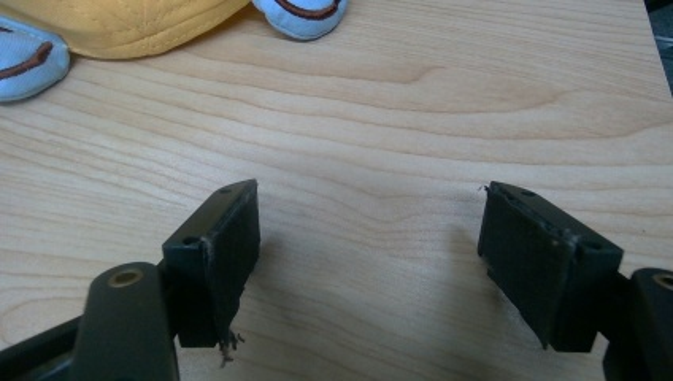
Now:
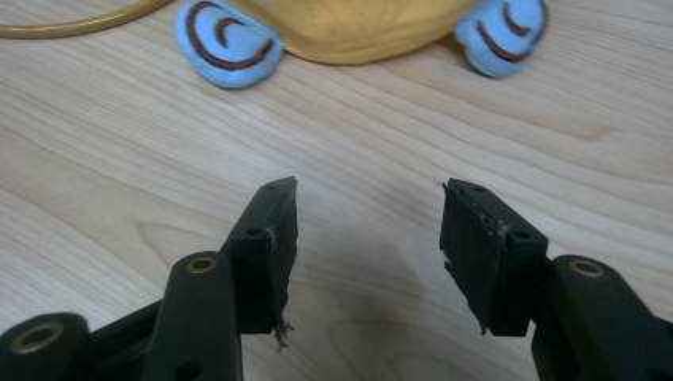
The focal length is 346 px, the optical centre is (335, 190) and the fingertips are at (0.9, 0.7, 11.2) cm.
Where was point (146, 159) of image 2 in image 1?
out of view
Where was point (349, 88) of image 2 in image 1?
[148, 79]
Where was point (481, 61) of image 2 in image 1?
[283, 24]
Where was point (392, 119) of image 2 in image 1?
[194, 102]
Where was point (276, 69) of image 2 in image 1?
[67, 74]
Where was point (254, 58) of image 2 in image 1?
[24, 64]
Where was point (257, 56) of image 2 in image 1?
[30, 62]
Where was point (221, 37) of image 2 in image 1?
out of view
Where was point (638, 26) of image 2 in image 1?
out of view
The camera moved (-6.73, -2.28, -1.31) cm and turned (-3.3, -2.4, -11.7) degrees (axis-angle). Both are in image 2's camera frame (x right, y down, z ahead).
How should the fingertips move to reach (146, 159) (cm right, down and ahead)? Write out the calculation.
Same point in image 1: out of view, so can't triangulate
Estimated depth ≈ 13.6 cm
Right of the camera = (x - centre x) * depth / focal length = (146 - 335) * 13.6 / 346 = -7.4 cm
Down from the camera = (y - centre y) * depth / focal length = (159 - 190) * 13.6 / 346 = -1.2 cm
Offset = (right, down, depth) - fingertips = (-7.4, -1.2, 13.6) - (0.9, 0.7, 11.2) = (-8.3, -1.9, 2.4) cm
Between the fingers? no
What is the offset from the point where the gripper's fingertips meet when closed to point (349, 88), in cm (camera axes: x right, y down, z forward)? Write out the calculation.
Same point in image 1: (148, 79)
Lens distortion: small
Corrected for the turn = (148, 79) rotated by (3.3, 2.4, 11.7) degrees = (190, 25)
Disparity in x = 190 - 349 = -159 px
Pixels from centre = 190 - 335 = -145 px
Depth = (focal length * move right - pixels from centre * move ahead) / disparity = (346 * (-6.73) - (-145) * (-1.31)) / (-159) = (-2328.58 - 189.95) / (-159) = -2518.53 / (-159) = 15.8 cm
Right of the camera = (x - centre x) * depth / focal length = (349 - 335) * 15.8 / 346 = 0.6 cm
Down from the camera = (y - centre y) * depth / focal length = (88 - 190) * 15.8 / 346 = -4.7 cm
Offset = (right, down, depth) - fingertips = (0.6, -4.7, 15.8) - (0.9, 0.7, 11.2) = (-0.3, -5.4, 4.6) cm
Between the fingers? no
